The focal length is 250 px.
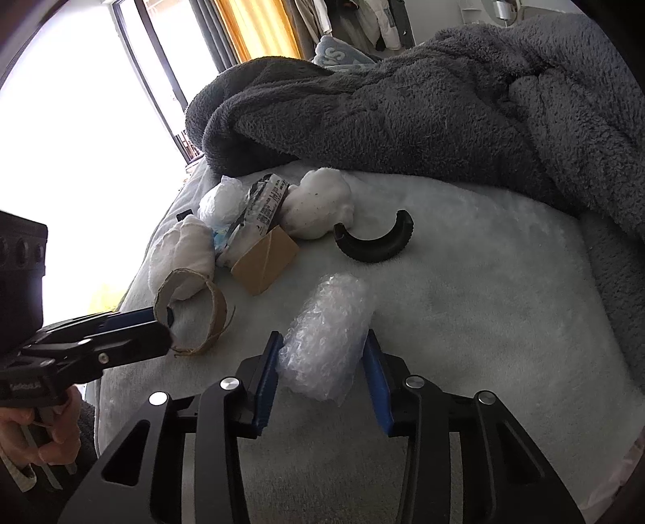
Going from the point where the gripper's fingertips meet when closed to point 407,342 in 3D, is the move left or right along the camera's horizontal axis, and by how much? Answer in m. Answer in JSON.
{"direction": "right", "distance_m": 0.043}

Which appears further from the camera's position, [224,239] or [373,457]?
[224,239]

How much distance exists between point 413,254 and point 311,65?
39.7cm

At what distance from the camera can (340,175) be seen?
0.190 meters

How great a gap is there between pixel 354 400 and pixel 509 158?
227mm

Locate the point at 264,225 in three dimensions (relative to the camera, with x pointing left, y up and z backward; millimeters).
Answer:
(37, 30, -155)

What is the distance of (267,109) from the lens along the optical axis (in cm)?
24.5

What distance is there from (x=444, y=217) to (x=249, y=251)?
0.480 feet

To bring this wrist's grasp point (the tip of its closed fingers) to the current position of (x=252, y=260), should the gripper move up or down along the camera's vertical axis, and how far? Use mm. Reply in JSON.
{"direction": "up", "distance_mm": 42}

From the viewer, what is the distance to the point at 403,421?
0.063m

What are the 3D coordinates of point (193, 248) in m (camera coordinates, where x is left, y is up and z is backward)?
(0.090, 0.017, -0.157)

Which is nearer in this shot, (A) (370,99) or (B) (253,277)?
(B) (253,277)

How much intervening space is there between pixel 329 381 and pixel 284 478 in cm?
5.6

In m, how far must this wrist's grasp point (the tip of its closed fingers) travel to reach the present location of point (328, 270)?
0.051

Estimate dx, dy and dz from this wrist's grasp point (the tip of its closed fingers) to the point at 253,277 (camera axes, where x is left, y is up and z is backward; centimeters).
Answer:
(3.9, 3.3, -0.4)

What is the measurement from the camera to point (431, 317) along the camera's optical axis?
0.123 meters

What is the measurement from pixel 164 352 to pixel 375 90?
32.2cm

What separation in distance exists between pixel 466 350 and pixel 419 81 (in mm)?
267

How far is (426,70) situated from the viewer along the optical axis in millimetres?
191

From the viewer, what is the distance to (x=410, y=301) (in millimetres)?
134

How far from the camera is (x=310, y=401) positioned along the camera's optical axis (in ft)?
0.356

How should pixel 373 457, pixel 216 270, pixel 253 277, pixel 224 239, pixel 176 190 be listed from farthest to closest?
pixel 176 190 > pixel 216 270 > pixel 224 239 > pixel 253 277 > pixel 373 457

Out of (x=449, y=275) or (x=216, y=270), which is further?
(x=216, y=270)

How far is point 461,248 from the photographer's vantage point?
15.0 centimetres

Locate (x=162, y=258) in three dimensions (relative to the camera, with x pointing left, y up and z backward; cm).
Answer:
(12.3, 1.0, -16.3)

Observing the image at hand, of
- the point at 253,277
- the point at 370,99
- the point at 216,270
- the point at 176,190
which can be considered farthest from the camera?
the point at 176,190

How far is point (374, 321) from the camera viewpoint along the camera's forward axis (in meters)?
0.131
